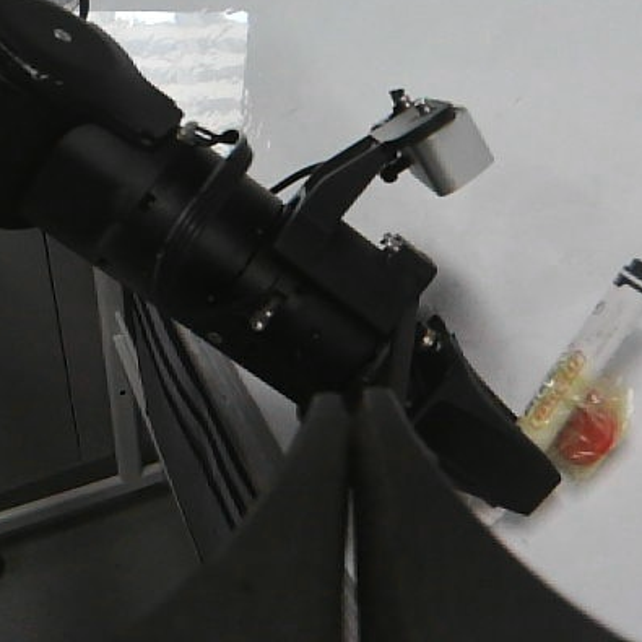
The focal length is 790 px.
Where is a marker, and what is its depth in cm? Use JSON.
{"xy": [626, 301], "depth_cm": 32.3}
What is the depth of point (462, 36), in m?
0.456
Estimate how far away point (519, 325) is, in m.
0.346
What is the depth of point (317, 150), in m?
0.481
